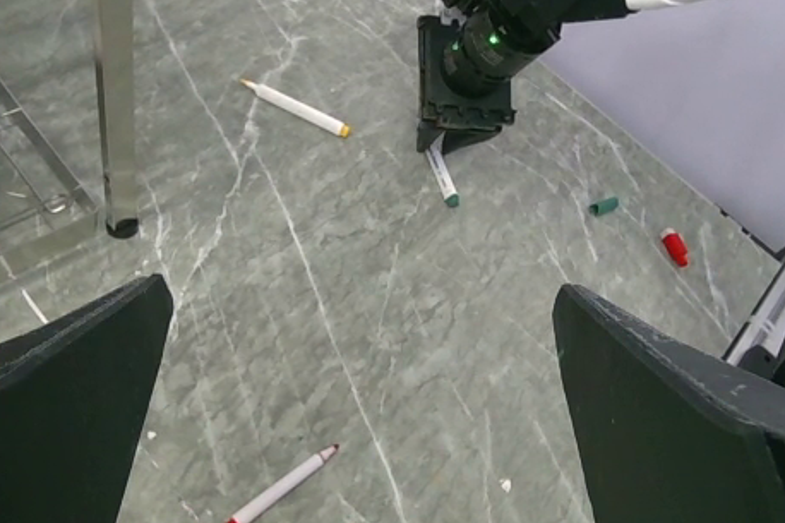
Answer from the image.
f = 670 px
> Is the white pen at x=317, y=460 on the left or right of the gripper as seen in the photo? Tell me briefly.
The white pen at x=317, y=460? left.
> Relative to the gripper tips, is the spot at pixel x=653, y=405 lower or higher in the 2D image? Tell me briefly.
The spot at pixel x=653, y=405 is lower in the 2D image.
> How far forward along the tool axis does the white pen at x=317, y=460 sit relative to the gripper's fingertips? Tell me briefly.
Around 74 mm to go.
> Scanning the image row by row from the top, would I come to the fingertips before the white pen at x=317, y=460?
Yes.
